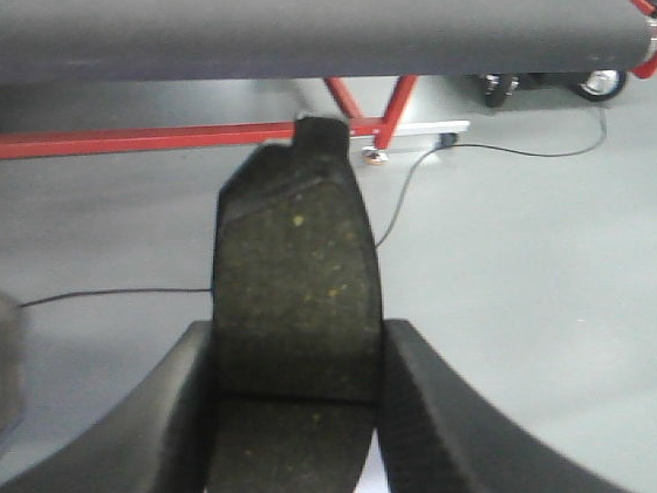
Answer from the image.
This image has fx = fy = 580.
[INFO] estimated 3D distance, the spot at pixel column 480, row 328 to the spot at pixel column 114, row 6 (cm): 120.8
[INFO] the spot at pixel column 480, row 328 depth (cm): 153.7
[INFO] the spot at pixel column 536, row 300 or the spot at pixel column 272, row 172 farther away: spot at pixel column 536, row 300
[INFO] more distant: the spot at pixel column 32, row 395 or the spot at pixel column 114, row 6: spot at pixel column 32, row 395
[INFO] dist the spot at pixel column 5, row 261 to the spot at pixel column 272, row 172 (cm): 144.4
